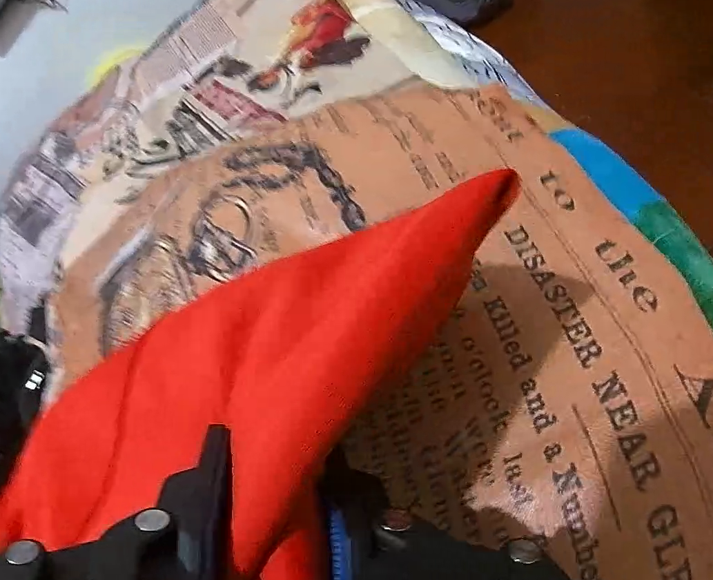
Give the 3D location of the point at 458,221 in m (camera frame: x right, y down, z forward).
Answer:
(0.026, -0.017, 0.104)

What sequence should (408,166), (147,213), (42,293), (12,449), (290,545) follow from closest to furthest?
(290,545)
(408,166)
(147,213)
(12,449)
(42,293)

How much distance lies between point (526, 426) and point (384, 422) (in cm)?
5.0

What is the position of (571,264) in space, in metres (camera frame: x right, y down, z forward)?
(0.080, -0.011, 0.144)

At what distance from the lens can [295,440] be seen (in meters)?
0.08

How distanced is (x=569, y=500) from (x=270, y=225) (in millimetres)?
172

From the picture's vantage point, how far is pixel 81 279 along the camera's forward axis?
0.31 metres

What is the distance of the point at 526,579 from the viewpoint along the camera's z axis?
0.06m

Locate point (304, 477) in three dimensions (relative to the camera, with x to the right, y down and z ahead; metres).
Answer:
(-0.010, 0.039, 0.081)

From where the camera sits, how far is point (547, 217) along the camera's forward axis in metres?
0.16

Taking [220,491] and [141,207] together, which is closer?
[220,491]

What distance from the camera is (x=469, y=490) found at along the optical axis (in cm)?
11.9

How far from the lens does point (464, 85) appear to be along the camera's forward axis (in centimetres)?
35.6

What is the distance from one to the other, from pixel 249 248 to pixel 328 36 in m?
0.36

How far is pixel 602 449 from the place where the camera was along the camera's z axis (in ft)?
0.34

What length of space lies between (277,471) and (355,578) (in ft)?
0.09

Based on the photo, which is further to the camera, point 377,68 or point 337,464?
point 377,68

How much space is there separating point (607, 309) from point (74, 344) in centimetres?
36.6

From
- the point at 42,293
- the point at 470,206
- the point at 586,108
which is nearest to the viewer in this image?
the point at 470,206

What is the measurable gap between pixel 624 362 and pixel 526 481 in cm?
4.9

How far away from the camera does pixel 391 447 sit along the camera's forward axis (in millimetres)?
138

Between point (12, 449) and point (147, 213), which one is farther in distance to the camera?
point (12, 449)

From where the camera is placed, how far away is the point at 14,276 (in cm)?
51.7
